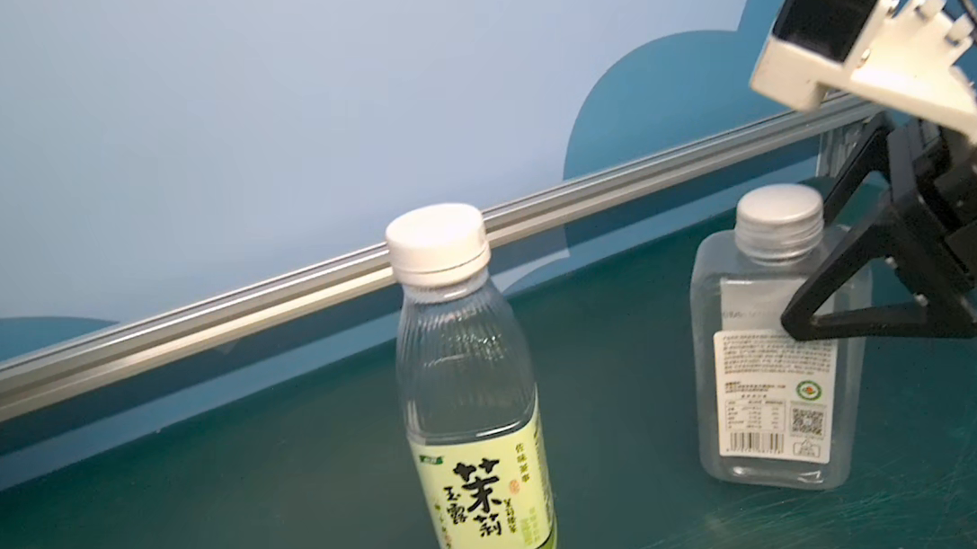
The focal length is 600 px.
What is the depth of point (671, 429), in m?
0.41
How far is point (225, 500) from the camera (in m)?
0.40
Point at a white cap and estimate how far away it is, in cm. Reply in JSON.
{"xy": [438, 239], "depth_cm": 21.2}
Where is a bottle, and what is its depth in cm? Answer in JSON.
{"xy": [467, 385], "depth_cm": 23.1}
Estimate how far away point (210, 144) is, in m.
0.46
